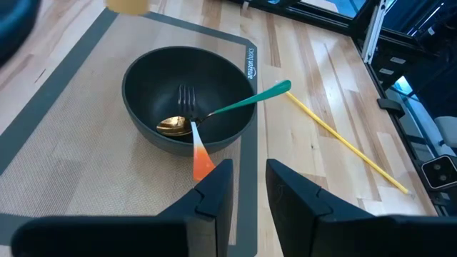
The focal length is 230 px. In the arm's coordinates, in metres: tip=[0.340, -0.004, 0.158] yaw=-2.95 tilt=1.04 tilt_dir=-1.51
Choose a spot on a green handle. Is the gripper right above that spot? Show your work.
Green handle: pixel (249, 100)
Where the gripper would land: (205, 251)
Error right in the image: about 0.033 m
Error up in the image: about 0.147 m
Image right, in the arm's axes = (cos(yaw), sin(yaw)) = (cos(-2.95), sin(-2.95)) = (-0.982, -0.190)
Image up, in the arm's axes = (-sin(yaw), cos(yaw)) = (0.190, -0.982)
Move = error right * image right + error up * image up = 0.033 * (-0.982, -0.190) + 0.147 * (0.190, -0.982) = (-0.004, -0.151) m
Goal = tip + move = (0.340, -0.004) + (-0.004, -0.151) = (0.336, -0.155) m
Distance to move = sqrt((-0.004)^2 + (-0.151)^2) = 0.151 m
Lined up (within 0.02 m)? 0.151 >= 0.02, so no
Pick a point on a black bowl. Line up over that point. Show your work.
Black bowl: pixel (140, 69)
Where the gripper would land: (205, 251)
Error right in the image: about -0.100 m
Error up in the image: about 0.176 m
Image right, in the arm's axes = (cos(yaw), sin(yaw)) = (cos(-2.95), sin(-2.95)) = (-0.982, -0.190)
Image up, in the arm's axes = (-sin(yaw), cos(yaw)) = (0.190, -0.982)
Move = error right * image right + error up * image up = -0.100 * (-0.982, -0.190) + 0.176 * (0.190, -0.982) = (0.132, -0.154) m
Goal = tip + move = (0.340, -0.004) + (0.132, -0.154) = (0.472, -0.158) m
Distance to move = sqrt(0.132^2 + (-0.154)^2) = 0.203 m
Lined up already (within 0.02 m)? 0.203 >= 0.02, so no
